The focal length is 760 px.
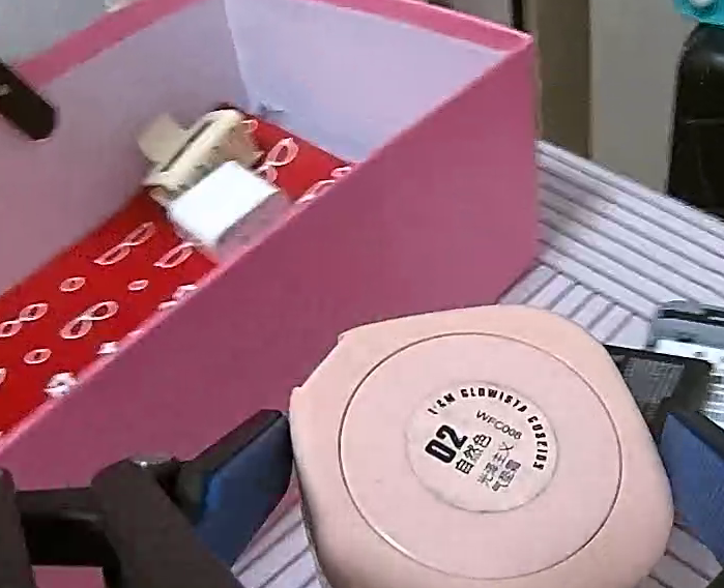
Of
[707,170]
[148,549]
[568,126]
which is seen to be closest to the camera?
[148,549]

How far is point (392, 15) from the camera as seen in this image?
30.5 cm

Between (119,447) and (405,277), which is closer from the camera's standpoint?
(119,447)

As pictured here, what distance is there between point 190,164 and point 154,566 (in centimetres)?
30.3

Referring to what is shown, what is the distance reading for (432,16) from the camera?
0.289 m

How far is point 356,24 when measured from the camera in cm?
32.3

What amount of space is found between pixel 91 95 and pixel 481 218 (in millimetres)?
205

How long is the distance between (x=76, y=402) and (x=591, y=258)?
230 millimetres

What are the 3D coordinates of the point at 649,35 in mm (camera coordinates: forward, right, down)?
(941, 379, -346)

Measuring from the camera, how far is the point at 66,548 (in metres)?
0.089

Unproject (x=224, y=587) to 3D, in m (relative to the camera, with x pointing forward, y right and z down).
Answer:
(0.069, -0.014, 0.028)

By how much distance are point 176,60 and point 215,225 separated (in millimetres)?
108

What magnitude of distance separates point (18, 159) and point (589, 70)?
1.003 metres

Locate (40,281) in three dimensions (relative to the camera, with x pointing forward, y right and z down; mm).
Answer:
(362, -161, -5)

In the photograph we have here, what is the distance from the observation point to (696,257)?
0.316 m

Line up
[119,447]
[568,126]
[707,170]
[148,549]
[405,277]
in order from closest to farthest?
[148,549]
[119,447]
[405,277]
[707,170]
[568,126]

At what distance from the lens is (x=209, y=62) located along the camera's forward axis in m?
0.399

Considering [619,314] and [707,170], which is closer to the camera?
[619,314]

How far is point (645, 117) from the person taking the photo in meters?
1.034

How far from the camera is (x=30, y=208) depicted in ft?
1.165

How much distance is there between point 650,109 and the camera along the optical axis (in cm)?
101.7

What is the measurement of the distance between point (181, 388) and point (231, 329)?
2.1 cm

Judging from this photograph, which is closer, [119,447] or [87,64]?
[119,447]
